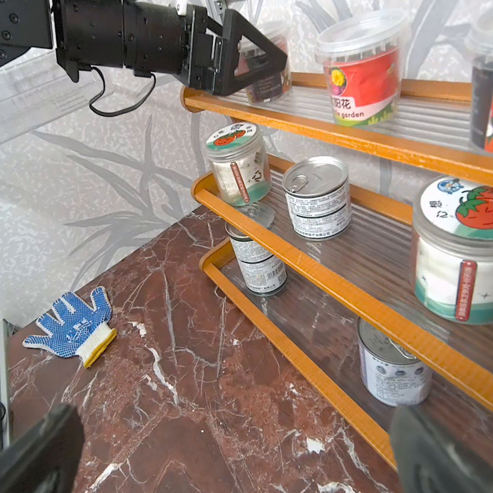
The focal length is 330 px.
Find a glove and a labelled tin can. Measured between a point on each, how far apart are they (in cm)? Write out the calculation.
Glove: at (78, 332), depth ≈ 61.8 cm
Labelled tin can: at (396, 375), depth ≈ 33.1 cm
Difference in the image plane ≈ 46.0 cm
Depth difference = 61.8 - 33.1 = 28.7 cm
Straight-line distance = sqrt(difference in the image plane^2 + depth difference^2) = sqrt(46.0^2 + 28.7^2) = 54.2 cm
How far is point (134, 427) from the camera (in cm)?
45.7
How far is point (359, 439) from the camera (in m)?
0.369
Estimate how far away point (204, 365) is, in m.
0.495
